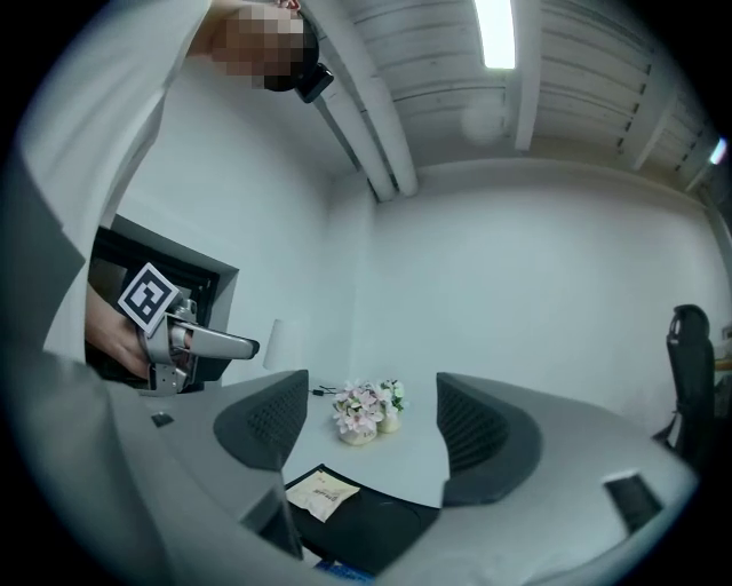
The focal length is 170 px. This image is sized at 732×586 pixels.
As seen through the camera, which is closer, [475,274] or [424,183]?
[475,274]

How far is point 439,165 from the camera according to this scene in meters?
1.198

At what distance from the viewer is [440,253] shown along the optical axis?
113.8 cm

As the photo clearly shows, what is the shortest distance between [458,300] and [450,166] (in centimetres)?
112.4

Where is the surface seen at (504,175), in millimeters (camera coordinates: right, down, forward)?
(1112, -932, 1026)

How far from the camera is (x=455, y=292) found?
3.392 feet

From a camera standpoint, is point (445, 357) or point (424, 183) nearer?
point (445, 357)

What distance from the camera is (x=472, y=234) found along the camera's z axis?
1065 millimetres

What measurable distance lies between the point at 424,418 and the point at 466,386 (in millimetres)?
782

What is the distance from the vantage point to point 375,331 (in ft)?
3.911

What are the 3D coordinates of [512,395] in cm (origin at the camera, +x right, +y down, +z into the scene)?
(5.3, 3.8, 4.6)

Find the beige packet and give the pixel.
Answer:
(323,496)

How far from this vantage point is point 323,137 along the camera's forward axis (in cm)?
110.0

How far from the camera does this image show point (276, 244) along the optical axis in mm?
965

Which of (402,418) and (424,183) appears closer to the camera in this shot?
(402,418)

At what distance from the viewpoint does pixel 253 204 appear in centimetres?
80.6

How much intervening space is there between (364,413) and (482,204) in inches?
57.71

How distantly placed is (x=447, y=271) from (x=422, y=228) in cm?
40.1
